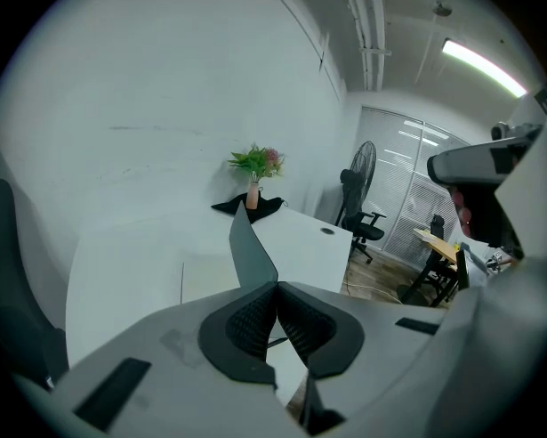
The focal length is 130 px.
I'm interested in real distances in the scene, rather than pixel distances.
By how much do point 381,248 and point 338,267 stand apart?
2.393 meters

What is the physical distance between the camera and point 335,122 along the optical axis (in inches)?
63.07

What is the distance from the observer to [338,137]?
76.05 inches

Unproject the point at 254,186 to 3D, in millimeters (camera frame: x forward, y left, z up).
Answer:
(623, 88, 154)

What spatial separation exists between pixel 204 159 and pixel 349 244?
671mm

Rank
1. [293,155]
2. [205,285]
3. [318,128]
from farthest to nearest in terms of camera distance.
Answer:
[318,128] > [293,155] > [205,285]

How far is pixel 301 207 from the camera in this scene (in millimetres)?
1617

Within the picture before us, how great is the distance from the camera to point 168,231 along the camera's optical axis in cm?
34.6

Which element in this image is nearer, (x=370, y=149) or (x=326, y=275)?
(x=326, y=275)

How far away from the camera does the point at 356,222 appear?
160.5cm

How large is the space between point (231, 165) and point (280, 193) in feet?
1.935

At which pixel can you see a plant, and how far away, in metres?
(255,175), 0.614 metres

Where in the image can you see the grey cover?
(250, 251)

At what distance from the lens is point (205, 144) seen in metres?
0.451

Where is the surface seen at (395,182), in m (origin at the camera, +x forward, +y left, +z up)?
(1.672, -1.940, 0.565)

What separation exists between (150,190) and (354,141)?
260.0 cm

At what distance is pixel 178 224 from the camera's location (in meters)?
0.391

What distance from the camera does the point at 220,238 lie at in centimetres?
38.2

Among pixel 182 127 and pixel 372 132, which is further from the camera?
pixel 372 132
